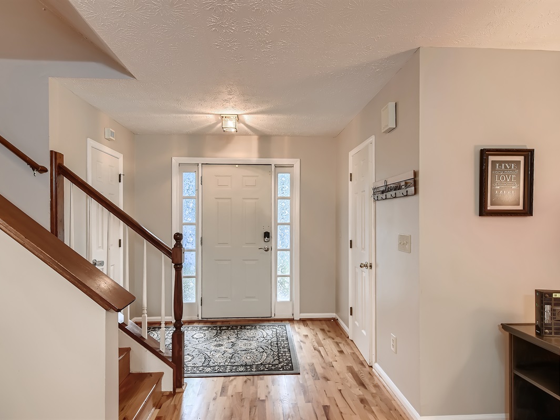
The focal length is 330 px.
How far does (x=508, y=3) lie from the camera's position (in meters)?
1.55

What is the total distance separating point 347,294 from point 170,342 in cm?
190

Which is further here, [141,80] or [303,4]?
[141,80]

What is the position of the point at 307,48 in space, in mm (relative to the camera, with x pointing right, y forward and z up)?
(160, 1909, 940)

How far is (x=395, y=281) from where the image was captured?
2.33 m

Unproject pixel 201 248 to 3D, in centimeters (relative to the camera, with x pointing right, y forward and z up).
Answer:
(-98, 401, -48)

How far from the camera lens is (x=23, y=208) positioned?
7.15ft

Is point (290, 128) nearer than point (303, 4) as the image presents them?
No

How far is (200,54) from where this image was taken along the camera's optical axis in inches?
77.5

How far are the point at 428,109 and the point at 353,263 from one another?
1.83m

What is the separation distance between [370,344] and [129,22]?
2858mm

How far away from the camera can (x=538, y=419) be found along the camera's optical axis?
1931 millimetres

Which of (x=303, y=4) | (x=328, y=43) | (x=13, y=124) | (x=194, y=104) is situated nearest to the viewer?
(x=303, y=4)

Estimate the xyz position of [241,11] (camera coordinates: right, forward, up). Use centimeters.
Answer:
(-18, 155, 95)

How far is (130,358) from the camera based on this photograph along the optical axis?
2.34 metres

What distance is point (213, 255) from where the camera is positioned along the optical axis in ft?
13.2

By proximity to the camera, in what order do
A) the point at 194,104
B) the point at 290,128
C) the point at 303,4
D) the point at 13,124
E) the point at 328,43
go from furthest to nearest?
1. the point at 290,128
2. the point at 194,104
3. the point at 13,124
4. the point at 328,43
5. the point at 303,4

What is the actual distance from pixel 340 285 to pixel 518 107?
256 centimetres

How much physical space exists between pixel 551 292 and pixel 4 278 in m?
2.46

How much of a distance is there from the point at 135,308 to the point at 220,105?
261cm

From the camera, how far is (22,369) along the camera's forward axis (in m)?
1.09

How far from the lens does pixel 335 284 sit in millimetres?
4166
